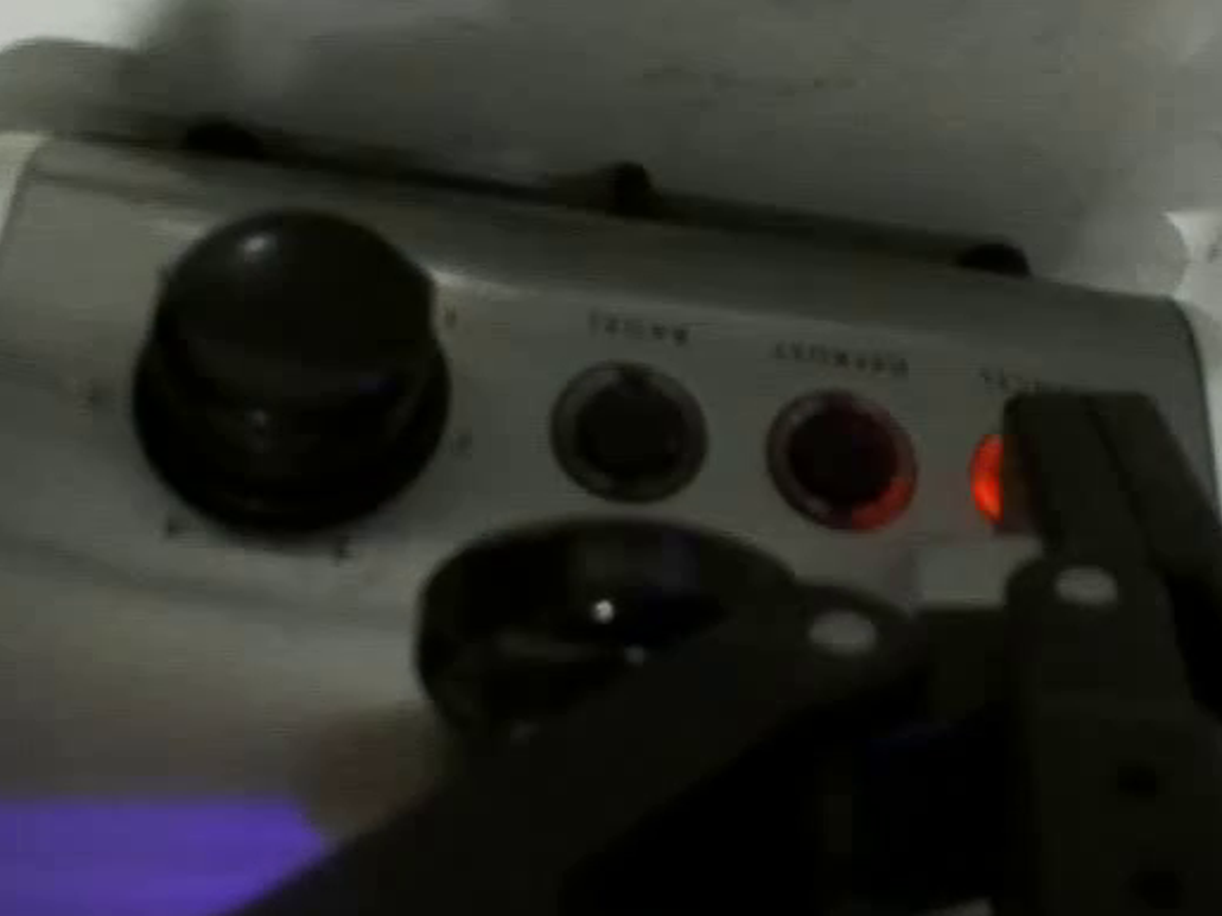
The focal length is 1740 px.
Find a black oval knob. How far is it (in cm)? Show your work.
Location: (290, 369)
Opposite edges: (290, 212), (290, 530)
Size in pixels = 530 - 212 = 318 px
Actual size ≈ 3.0 cm
Distance from the camera = focal length × actual size / size in pixels = 1740 × 3.0 / 318 = 16.4 cm
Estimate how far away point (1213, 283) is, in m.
0.244
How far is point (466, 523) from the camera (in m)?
0.170
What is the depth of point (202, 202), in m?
0.179
